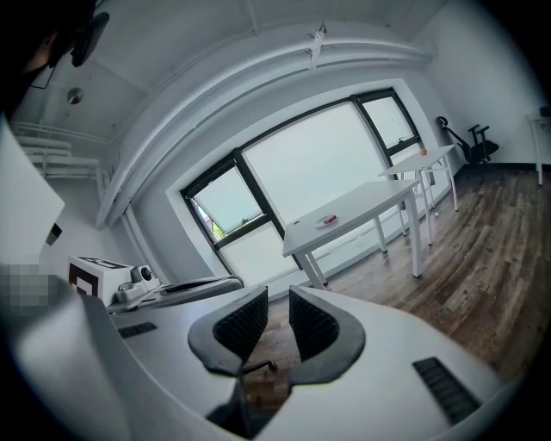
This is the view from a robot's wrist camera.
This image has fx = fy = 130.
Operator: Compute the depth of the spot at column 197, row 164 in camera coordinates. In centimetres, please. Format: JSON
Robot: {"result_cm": 102.1}
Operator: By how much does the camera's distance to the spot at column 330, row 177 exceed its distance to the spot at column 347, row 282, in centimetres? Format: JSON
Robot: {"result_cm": 22.3}
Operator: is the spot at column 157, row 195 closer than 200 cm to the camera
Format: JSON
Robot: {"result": true}
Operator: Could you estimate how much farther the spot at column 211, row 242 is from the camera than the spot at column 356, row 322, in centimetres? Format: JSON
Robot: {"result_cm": 141.5}
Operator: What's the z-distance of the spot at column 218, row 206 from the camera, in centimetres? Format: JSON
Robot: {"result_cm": 138.3}
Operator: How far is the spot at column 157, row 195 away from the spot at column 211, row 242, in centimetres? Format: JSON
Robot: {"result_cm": 81.2}
